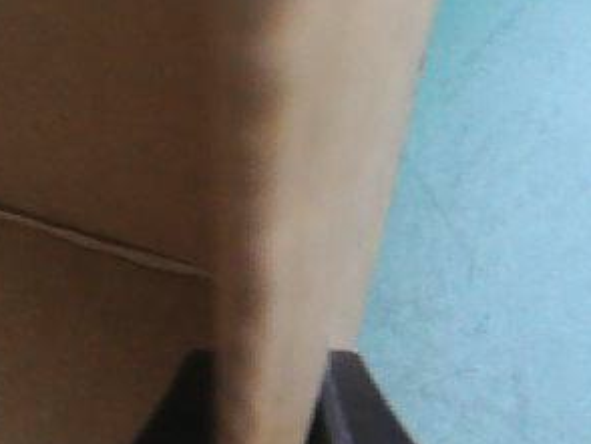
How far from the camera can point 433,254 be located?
239mm

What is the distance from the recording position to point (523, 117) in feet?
0.85

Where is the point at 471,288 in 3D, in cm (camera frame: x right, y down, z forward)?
(4.1, 1.5, 23.6)

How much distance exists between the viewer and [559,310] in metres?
0.23

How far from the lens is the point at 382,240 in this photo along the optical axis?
0.24 metres

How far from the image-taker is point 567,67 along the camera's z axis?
26.6 cm

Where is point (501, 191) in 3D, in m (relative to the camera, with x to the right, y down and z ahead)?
(0.051, -0.008, 0.248)

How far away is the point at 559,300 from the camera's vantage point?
23.6cm

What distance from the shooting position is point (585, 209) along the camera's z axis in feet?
0.81

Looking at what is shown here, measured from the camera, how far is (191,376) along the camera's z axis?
110 mm

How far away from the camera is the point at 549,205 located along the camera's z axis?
24.7cm
